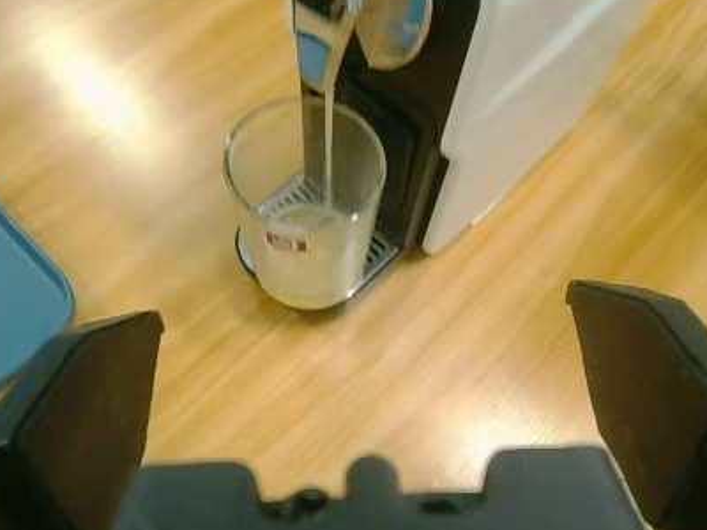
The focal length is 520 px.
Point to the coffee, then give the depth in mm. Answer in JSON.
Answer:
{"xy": [308, 260], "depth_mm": 256}

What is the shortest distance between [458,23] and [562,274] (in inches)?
8.10

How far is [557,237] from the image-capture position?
37.0cm

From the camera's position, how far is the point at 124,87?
0.402 m

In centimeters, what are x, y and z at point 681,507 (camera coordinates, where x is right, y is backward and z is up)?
(5.1, -7.7, -3.8)

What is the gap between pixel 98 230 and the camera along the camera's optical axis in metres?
0.342

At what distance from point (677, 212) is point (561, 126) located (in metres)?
0.108

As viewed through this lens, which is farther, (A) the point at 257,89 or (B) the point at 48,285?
(A) the point at 257,89

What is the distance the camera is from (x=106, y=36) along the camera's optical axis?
42.6 centimetres

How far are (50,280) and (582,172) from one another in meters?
0.368

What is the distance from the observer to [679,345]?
8.0cm

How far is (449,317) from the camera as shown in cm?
33.2

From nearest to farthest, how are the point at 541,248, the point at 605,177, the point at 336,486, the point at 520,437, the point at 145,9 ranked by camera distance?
the point at 336,486
the point at 520,437
the point at 541,248
the point at 605,177
the point at 145,9

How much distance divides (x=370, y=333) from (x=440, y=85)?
150 millimetres

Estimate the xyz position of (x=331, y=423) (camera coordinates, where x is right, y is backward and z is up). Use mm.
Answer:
(-13, -291, -90)

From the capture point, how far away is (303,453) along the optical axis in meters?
0.281

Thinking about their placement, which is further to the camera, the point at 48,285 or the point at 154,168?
the point at 154,168

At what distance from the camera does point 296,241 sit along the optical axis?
0.241 metres
